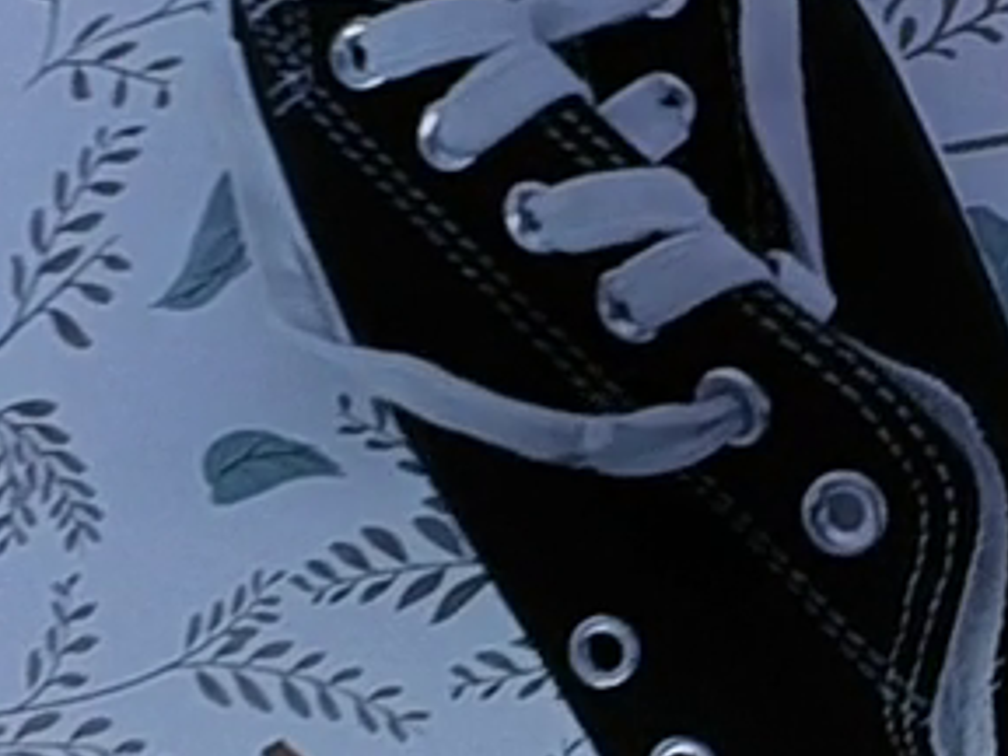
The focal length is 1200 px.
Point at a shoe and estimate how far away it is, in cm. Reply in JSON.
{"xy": [642, 257], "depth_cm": 13.5}
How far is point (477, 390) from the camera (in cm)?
13.8
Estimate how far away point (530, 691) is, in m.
0.17
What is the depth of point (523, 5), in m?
0.15
